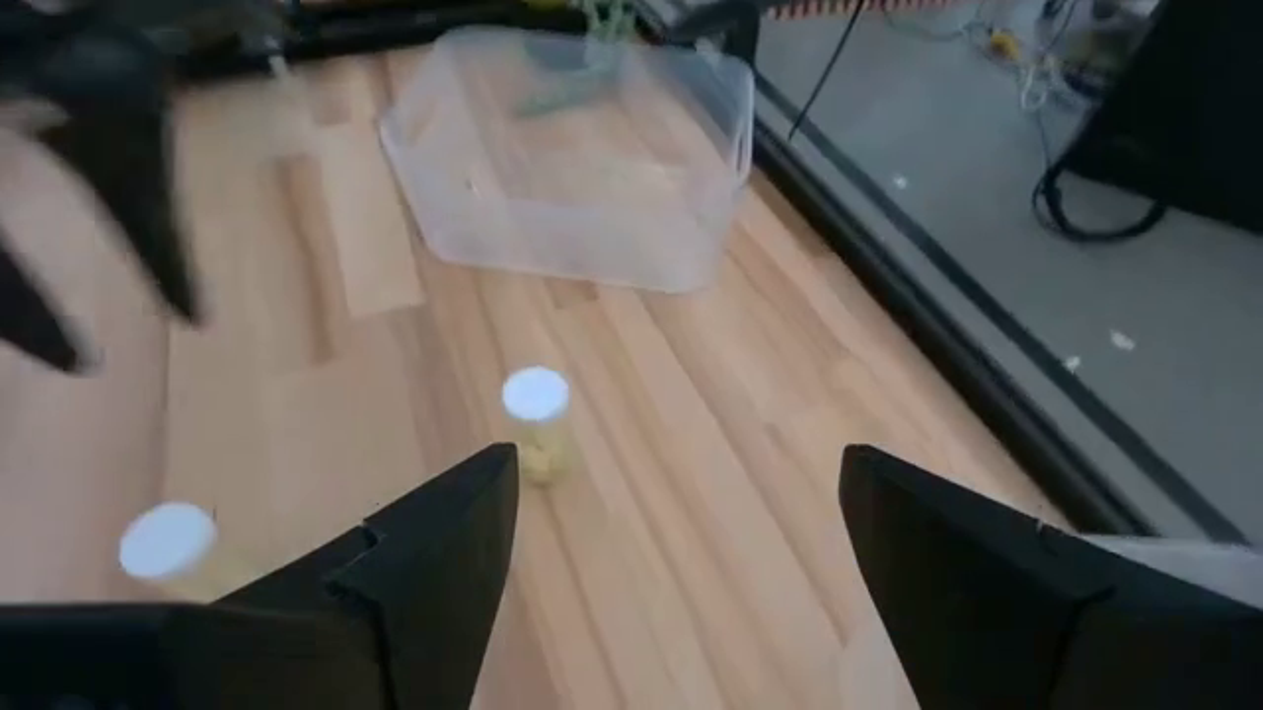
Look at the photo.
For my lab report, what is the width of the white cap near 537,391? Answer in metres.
Something like 0.03 metres.
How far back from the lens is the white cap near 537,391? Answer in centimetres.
Estimated at 26 centimetres.
